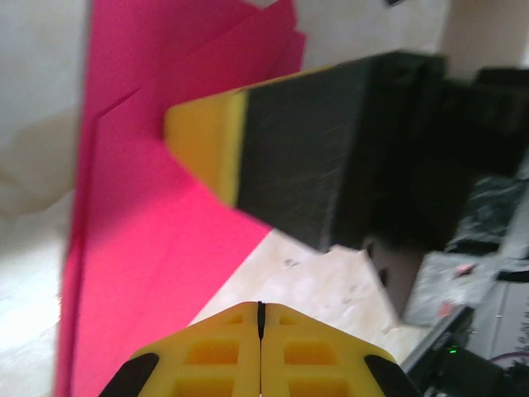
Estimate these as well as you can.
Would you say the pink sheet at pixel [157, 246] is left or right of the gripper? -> Left
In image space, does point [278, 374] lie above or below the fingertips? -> Below
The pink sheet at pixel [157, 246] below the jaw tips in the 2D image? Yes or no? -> No
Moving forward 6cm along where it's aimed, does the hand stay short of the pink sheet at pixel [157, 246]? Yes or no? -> No
